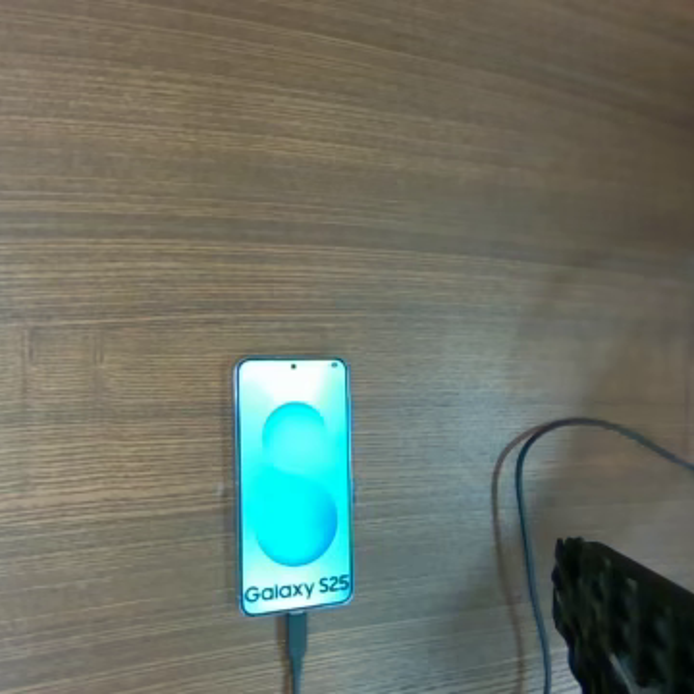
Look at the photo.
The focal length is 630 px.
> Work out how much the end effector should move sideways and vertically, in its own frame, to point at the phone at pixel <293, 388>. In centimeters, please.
right: 1.1, down: 11.0
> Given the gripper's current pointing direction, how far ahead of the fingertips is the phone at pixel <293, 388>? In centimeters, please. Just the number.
24.8
